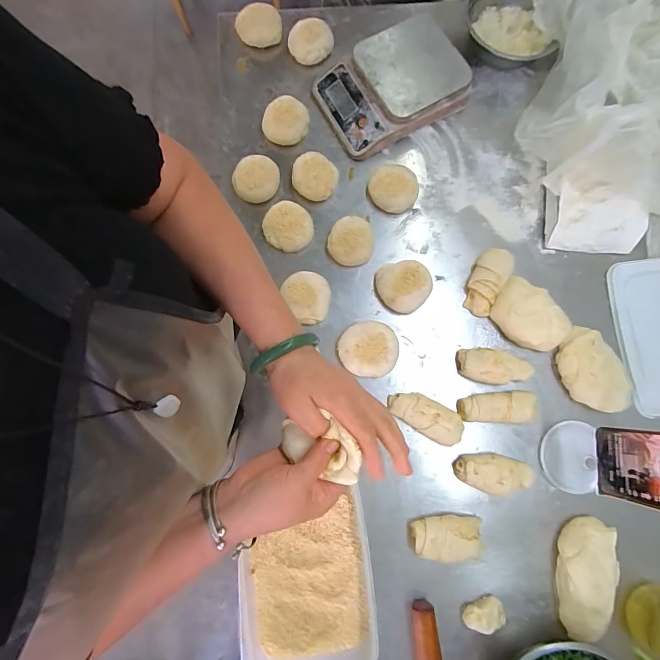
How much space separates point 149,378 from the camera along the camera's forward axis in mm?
240

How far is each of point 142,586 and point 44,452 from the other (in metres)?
0.165

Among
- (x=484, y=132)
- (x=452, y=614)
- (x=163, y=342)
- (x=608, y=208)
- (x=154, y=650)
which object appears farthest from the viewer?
(x=154, y=650)

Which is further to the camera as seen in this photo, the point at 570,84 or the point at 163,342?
the point at 570,84

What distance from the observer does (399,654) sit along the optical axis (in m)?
0.477

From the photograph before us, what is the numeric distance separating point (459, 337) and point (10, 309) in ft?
1.683

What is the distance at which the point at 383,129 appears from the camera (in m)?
0.584

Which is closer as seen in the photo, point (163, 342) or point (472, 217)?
point (163, 342)

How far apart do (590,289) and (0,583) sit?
0.692 meters

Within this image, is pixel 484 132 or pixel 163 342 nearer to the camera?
pixel 163 342

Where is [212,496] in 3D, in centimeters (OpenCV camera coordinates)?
(-9.9, 14.0, 31.9)

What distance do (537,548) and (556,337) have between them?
0.949ft

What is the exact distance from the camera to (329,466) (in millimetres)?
323

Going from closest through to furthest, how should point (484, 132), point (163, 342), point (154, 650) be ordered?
point (163, 342), point (484, 132), point (154, 650)

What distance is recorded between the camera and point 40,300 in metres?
0.183

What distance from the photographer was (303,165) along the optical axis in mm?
568

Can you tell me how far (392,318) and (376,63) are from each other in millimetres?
396

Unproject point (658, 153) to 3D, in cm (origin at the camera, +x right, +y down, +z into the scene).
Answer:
(46.4, -25.0, 53.4)

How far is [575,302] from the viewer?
22.27 inches

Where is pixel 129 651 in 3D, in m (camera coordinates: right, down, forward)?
(-0.620, 0.992, 1.166)

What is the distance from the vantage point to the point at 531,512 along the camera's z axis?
51.9 centimetres

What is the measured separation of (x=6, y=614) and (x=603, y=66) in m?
0.793

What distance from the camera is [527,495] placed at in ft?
1.713
